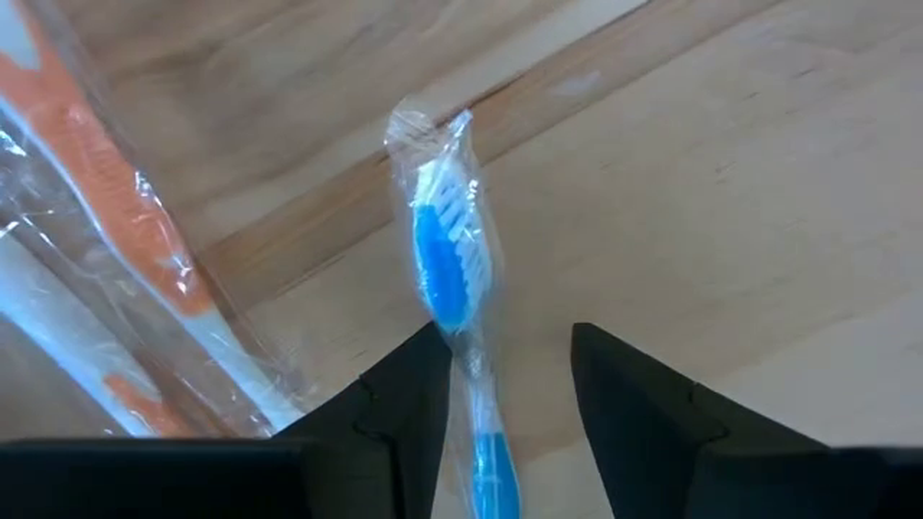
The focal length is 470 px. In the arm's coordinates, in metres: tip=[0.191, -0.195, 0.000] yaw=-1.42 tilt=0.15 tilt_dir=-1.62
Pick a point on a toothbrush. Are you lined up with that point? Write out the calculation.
Toothbrush: at (43, 101)
Spot straight below the gripper: (507, 345)
Offset right in the picture ≈ -0.084 m
Offset up in the picture ≈ 0.055 m
Picture right, in the arm's axes = (cos(yaw), sin(yaw)) = (cos(-1.42), sin(-1.42)) = (0.150, -0.989)
Picture up, in the arm's axes = (-sin(yaw), cos(yaw)) = (0.989, 0.150)
Move = offset right × picture right + offset up × picture up = -0.084 × (0.150, -0.989) + 0.055 × (0.989, 0.150) = (0.042, 0.091) m
New position = tip + move = (0.191, -0.195) + (0.042, 0.091) = (0.233, -0.104) m
Distance to move = √(0.042² + 0.091²) = 0.100 m
Lined up (within 0.02 m)? 0.100 ≥ 0.02, so no
